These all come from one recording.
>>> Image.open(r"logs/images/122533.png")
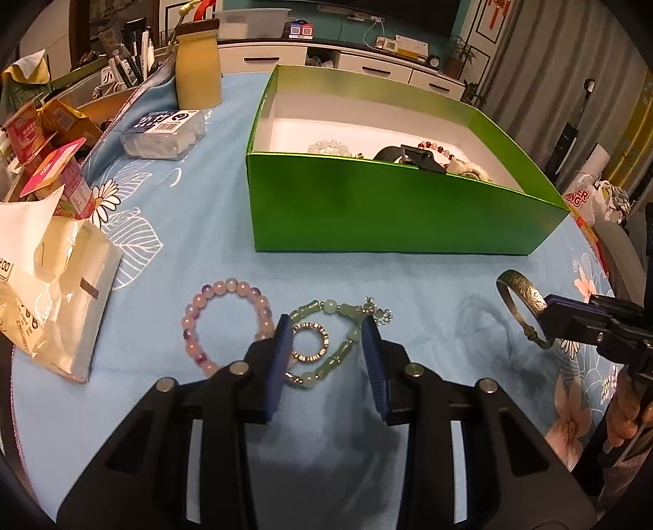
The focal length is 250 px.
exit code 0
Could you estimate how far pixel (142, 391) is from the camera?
9.4 centimetres
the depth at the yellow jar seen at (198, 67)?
22.6 centimetres
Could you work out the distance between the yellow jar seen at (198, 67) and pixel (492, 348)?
43.5 centimetres
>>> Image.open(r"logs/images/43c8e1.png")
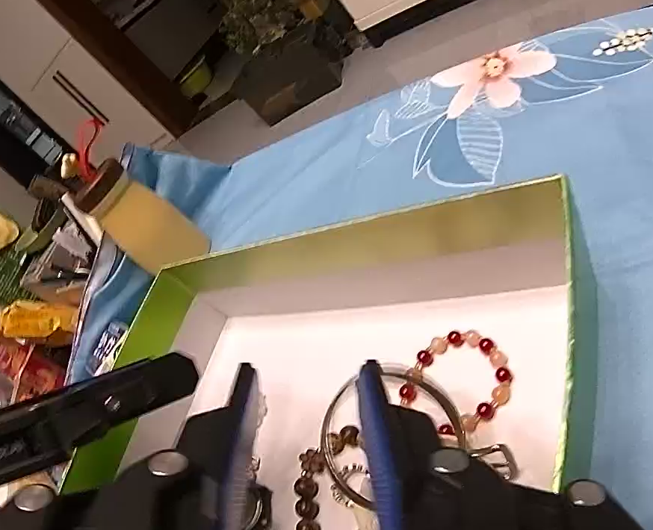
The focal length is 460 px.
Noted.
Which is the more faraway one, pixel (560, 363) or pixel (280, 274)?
pixel (280, 274)
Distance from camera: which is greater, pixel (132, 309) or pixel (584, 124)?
pixel (132, 309)
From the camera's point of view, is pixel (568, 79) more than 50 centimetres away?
no
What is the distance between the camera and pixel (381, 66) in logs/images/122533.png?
143.5 centimetres
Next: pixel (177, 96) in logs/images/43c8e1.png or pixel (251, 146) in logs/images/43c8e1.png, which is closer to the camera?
pixel (251, 146) in logs/images/43c8e1.png
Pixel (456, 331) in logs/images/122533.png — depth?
14.7 centimetres
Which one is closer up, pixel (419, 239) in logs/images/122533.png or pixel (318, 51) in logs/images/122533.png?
pixel (419, 239) in logs/images/122533.png
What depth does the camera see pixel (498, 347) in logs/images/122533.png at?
14.3 centimetres
